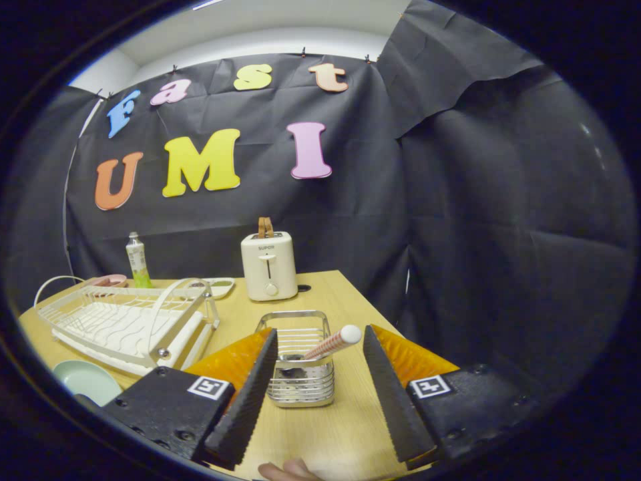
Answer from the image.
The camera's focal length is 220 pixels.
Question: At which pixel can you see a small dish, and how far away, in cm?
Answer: (x=217, y=287), 55.7 cm

